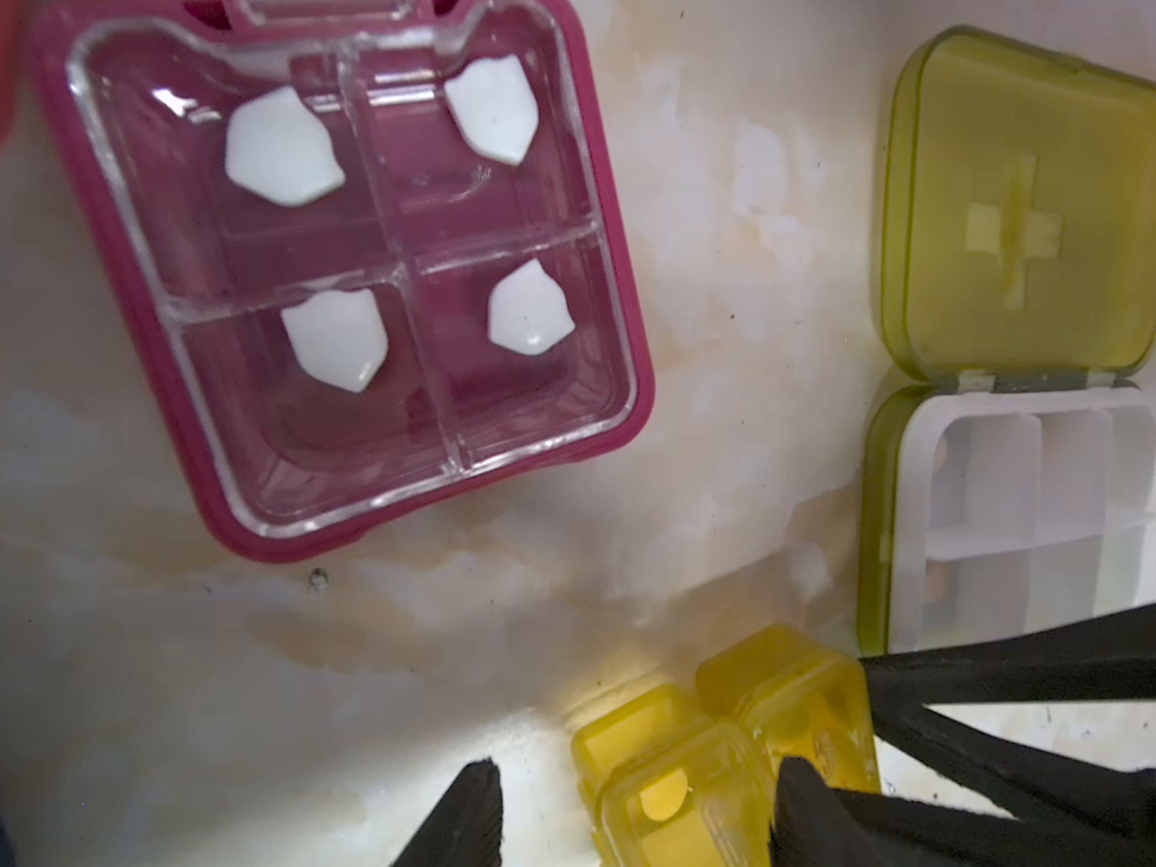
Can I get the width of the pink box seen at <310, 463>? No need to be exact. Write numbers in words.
Sixty-seven millimetres
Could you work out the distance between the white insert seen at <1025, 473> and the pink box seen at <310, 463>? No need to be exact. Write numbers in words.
One hundred fifty-five millimetres
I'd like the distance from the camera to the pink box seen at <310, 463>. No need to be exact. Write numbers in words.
Eighty-nine millimetres
